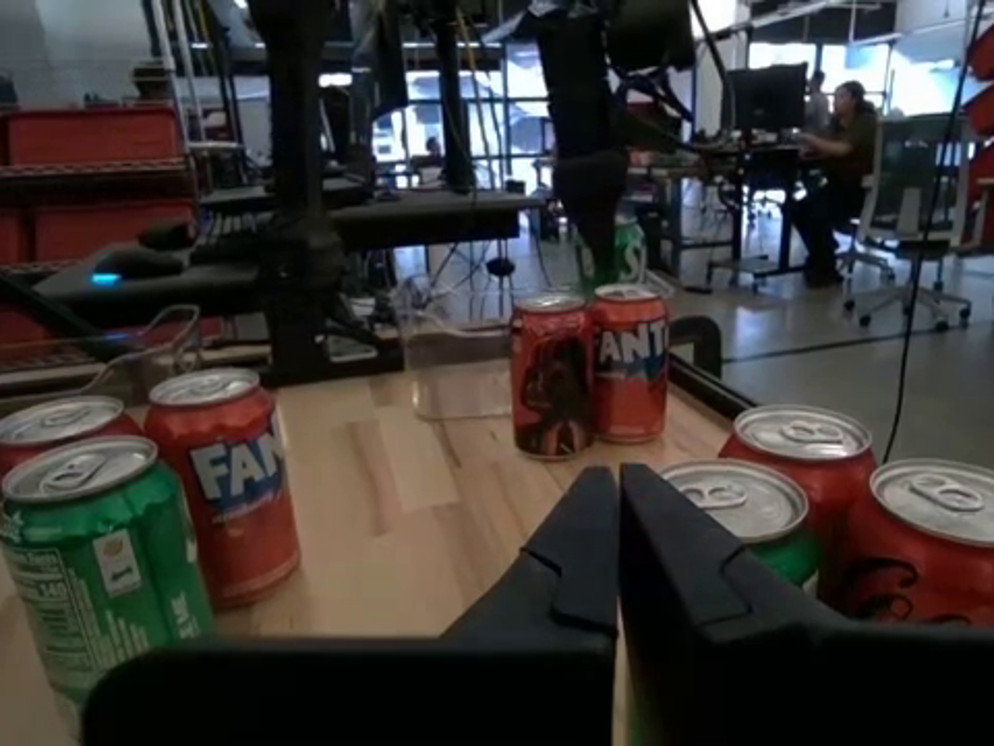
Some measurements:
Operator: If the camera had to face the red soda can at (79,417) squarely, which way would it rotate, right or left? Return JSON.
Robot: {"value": "left"}
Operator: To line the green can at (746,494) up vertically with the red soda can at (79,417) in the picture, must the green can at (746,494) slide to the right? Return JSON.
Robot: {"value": "no"}
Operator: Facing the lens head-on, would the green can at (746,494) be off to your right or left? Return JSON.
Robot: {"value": "left"}
